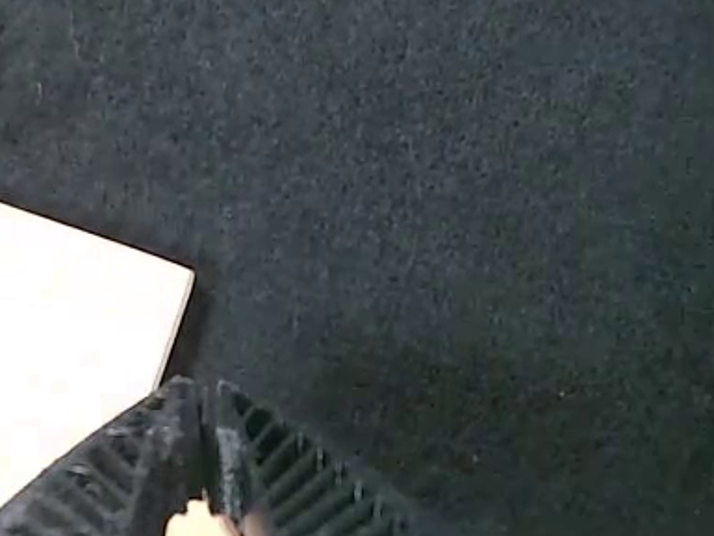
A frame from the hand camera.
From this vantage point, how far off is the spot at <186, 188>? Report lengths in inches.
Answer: 6.0 inches
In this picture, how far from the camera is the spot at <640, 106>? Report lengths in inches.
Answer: 6.4 inches
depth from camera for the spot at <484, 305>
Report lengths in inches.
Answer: 6.2 inches
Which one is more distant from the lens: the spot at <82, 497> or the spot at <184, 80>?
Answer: The spot at <184, 80>
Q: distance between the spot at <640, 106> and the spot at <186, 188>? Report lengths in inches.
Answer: 3.4 inches
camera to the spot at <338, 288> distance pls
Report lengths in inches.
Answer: 6.0 inches
